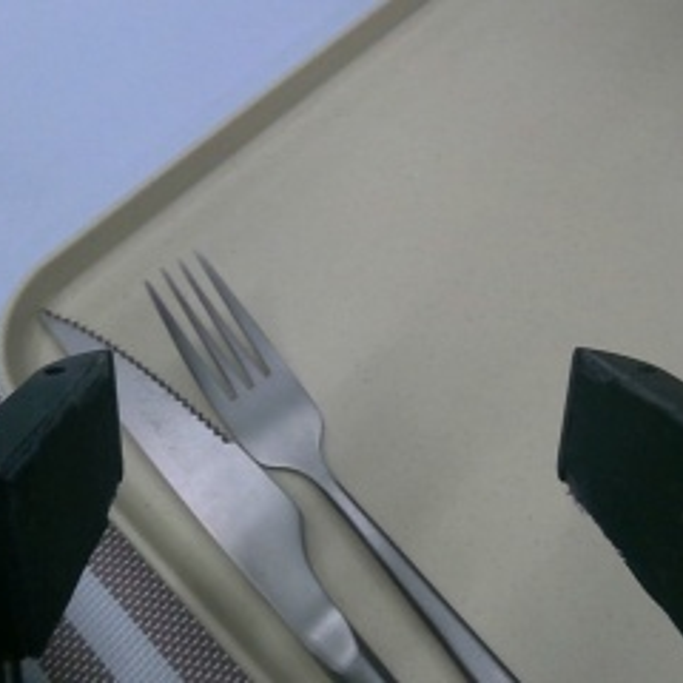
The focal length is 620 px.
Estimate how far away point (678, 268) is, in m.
0.19
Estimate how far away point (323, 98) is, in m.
0.23
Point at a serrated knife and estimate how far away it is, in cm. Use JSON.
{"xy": [246, 510], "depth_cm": 16.5}
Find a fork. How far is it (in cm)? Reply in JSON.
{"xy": [260, 402], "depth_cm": 17.8}
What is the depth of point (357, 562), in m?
0.16
